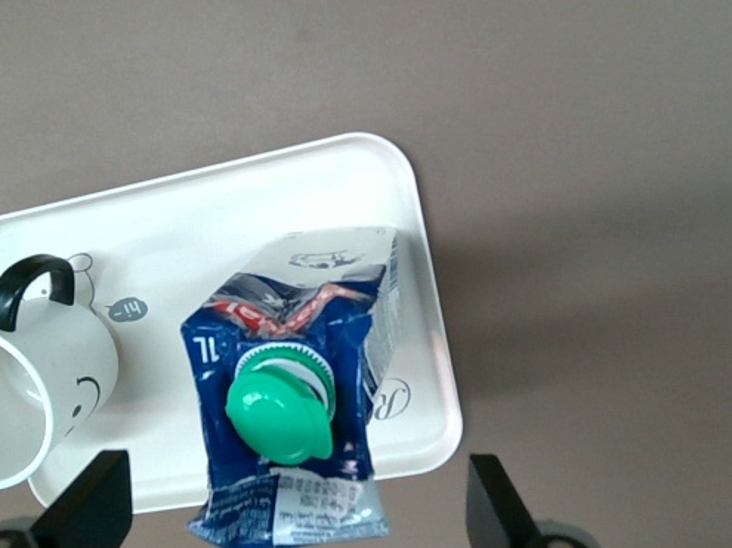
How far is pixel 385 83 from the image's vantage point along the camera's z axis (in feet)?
1.100

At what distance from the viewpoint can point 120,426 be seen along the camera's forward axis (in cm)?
38.8

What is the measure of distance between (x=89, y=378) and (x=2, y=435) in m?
0.061

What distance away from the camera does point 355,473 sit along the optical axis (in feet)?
0.543

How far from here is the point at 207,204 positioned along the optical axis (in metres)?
0.351

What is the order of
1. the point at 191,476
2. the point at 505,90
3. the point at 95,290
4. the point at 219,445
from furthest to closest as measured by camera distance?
the point at 191,476, the point at 95,290, the point at 505,90, the point at 219,445

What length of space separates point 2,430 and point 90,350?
0.225 feet

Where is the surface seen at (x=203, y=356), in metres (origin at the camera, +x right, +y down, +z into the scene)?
(-0.050, 0.025, 0.173)

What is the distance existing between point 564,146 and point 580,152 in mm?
10

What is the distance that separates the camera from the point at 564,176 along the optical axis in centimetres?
34.0

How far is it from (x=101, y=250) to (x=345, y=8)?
215 mm

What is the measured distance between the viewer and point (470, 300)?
1.178 feet

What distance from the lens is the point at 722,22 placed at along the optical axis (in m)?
0.318

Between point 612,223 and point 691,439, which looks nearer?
point 612,223

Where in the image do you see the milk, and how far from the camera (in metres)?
(292, 406), 0.159 metres

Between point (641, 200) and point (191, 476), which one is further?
point (191, 476)

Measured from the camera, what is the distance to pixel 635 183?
1.111 feet

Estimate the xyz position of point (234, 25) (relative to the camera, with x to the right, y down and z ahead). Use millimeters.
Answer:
(-79, -148, 333)
